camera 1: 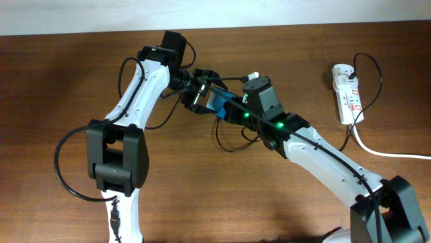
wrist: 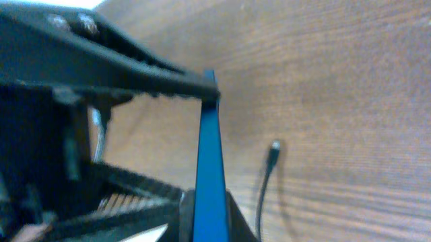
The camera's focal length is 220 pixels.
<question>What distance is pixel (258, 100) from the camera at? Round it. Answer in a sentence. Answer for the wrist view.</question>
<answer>The distance from the camera to pixel (258, 100) is 0.25 m.</answer>
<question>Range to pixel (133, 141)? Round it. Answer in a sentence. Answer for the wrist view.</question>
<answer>In camera coordinates, pixel (133, 141) has a depth of 0.36 m.</answer>
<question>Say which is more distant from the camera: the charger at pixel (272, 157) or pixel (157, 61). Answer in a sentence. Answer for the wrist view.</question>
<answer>Of the charger at pixel (272, 157) and pixel (157, 61), the camera is farther from the charger at pixel (272, 157).</answer>
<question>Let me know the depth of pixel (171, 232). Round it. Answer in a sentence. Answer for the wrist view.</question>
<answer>Pixel (171, 232) sits 0.06 m from the camera.</answer>
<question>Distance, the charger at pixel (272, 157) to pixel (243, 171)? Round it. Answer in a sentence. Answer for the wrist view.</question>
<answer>Measured point to point, the charger at pixel (272, 157) and pixel (243, 171) are 0.04 m apart.</answer>
